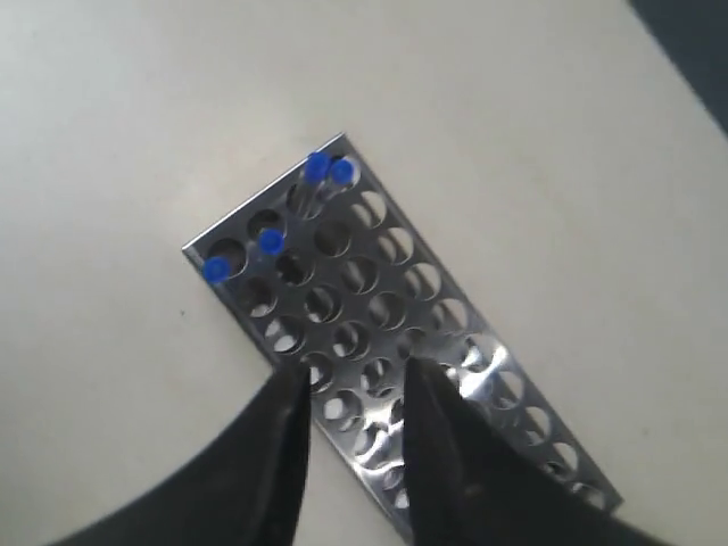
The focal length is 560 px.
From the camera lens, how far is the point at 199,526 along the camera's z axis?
62 millimetres

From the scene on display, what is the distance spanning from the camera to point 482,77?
0.437 meters

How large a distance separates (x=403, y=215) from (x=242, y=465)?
251 millimetres

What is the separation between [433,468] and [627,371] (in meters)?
0.400

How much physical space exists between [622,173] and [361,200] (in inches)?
10.08

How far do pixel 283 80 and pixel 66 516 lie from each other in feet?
1.020

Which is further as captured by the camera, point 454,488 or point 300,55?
point 300,55

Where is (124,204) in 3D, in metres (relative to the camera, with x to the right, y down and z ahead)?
(-0.155, -0.030, 0.366)

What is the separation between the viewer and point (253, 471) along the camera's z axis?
0.245 feet

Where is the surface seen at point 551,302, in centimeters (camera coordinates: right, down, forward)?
(14.3, 3.9, 42.8)

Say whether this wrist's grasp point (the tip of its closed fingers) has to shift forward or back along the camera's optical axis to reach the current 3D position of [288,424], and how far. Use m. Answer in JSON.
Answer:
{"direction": "back", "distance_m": 0.033}

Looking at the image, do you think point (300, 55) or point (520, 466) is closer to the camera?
point (520, 466)

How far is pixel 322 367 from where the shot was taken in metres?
0.303

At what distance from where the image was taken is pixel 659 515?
42.3cm

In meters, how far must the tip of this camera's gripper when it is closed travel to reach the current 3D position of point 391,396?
0.195

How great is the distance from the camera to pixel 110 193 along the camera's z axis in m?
0.365

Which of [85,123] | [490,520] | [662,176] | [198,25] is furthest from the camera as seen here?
[662,176]

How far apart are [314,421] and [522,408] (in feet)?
0.387

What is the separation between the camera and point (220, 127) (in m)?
0.386

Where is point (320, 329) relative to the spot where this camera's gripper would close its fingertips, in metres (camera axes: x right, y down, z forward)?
(-0.022, 0.011, 0.182)

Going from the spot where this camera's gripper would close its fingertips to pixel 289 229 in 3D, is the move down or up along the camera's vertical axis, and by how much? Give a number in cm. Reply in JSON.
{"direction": "up", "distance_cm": 4.3}

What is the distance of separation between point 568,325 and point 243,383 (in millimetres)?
244

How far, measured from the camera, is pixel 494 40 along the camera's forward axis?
443mm

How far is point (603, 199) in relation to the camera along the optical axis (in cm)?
44.9

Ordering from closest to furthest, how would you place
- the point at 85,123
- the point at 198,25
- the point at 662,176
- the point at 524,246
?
1. the point at 85,123
2. the point at 198,25
3. the point at 524,246
4. the point at 662,176

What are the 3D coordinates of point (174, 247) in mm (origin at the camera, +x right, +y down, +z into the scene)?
(-124, -2, 370)

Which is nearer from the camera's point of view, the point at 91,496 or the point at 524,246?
the point at 91,496
